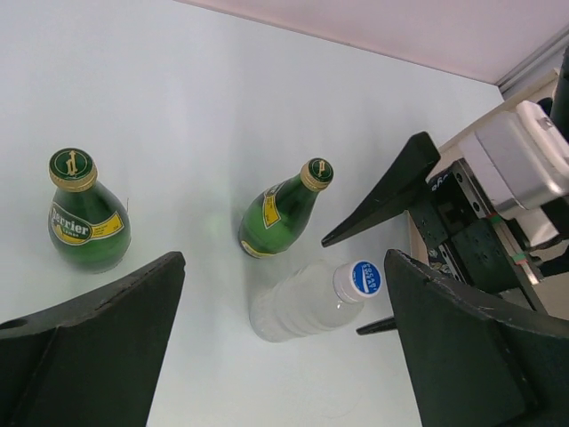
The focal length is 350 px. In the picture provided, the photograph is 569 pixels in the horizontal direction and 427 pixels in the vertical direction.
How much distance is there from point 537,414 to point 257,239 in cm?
34.7

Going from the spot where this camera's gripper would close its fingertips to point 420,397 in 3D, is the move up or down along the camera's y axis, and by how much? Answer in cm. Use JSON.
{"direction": "down", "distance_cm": 4.1}

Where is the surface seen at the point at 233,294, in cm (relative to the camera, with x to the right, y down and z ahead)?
(-6.6, 9.7, 42.5)

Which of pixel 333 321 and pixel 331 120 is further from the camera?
pixel 331 120

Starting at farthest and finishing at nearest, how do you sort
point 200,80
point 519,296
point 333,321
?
point 200,80
point 333,321
point 519,296

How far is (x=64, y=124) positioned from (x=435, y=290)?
0.478 m

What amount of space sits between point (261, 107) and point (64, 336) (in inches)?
20.80

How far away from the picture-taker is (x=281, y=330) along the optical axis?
1.171ft

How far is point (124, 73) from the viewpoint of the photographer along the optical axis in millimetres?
487

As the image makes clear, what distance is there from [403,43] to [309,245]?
0.548m

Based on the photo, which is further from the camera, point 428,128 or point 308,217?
point 428,128

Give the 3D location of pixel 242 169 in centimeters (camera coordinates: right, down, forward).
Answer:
(-6.5, -6.7, 49.9)

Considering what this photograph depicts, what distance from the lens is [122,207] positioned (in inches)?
12.92

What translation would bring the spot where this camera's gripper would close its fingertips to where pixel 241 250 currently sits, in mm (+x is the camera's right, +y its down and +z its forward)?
(-58, 27, 302)

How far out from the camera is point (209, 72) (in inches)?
21.52

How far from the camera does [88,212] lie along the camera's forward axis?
27.1cm

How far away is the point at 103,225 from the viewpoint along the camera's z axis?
0.292 meters

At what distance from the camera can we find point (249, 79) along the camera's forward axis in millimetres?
572

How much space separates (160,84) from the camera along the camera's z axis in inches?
19.82

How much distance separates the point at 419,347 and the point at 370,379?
38.5cm

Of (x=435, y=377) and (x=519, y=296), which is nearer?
(x=435, y=377)

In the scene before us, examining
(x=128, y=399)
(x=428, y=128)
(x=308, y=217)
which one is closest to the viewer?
(x=128, y=399)

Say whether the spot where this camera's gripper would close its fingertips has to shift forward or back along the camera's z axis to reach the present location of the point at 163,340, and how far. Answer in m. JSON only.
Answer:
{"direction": "back", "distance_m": 0.024}

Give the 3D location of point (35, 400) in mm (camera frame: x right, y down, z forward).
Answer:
(-47, 35, 64)

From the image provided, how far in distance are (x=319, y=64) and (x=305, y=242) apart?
365 mm

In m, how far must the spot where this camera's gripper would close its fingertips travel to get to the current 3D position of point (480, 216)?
0.132

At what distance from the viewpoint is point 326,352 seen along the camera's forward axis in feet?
1.451
